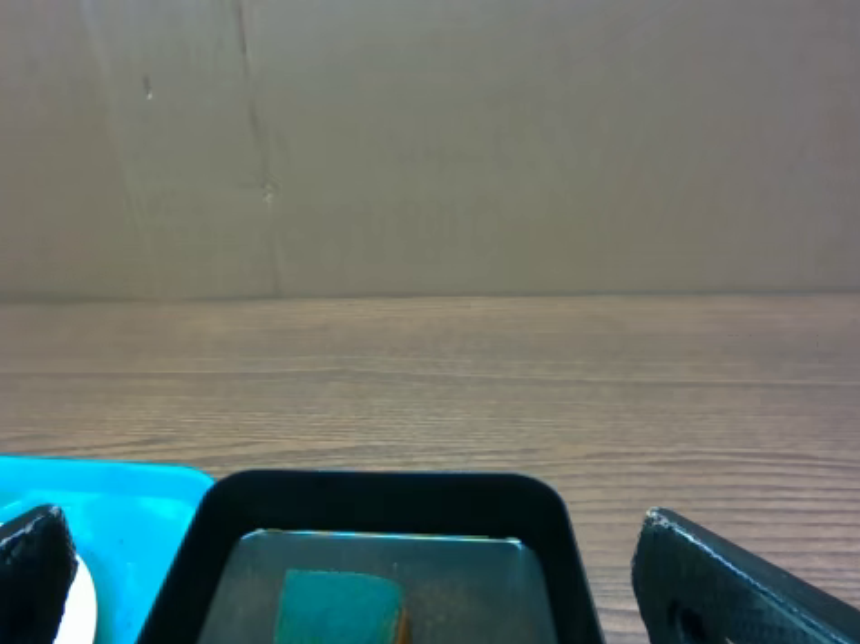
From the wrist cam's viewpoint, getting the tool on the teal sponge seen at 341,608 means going down.
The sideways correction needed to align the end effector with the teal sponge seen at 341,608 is 0.4 cm left.
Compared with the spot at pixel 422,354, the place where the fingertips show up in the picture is lower.
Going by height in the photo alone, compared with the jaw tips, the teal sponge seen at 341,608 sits lower.
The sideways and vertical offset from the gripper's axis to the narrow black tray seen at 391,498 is 2.2 cm right and 14.8 cm down.
